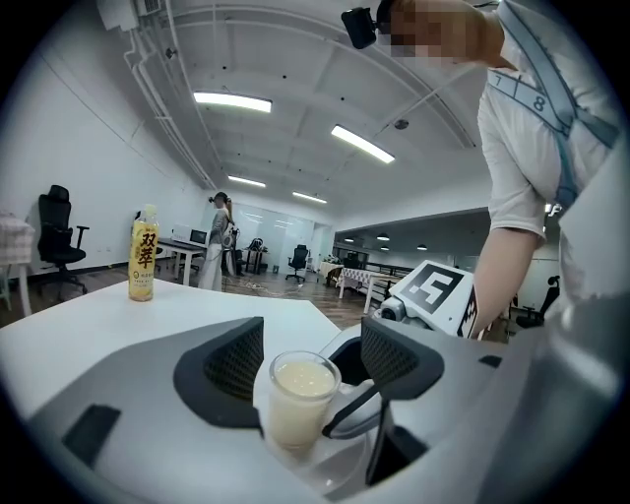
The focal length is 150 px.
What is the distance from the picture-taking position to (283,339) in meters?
0.298

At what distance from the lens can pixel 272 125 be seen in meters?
2.886

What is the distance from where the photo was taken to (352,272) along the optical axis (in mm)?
3335

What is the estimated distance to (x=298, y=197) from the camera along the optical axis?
588.7cm

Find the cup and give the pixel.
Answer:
(299, 400)

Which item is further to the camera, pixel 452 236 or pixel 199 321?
pixel 452 236

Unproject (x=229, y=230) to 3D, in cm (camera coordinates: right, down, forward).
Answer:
(-125.6, -28.0, 204.1)

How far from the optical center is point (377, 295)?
12.811 feet

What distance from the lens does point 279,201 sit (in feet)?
18.703

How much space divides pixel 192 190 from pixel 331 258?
5.319m

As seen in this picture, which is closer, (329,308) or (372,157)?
(329,308)

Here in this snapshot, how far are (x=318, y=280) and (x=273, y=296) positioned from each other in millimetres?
2790

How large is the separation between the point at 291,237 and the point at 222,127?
4331 mm

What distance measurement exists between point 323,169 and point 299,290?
12.720 ft

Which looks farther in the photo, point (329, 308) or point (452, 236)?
point (452, 236)

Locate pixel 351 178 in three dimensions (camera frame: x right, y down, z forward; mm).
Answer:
(1284, -2416, 4701)

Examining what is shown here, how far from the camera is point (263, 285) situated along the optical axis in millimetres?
3470

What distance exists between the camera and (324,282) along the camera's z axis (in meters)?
5.312
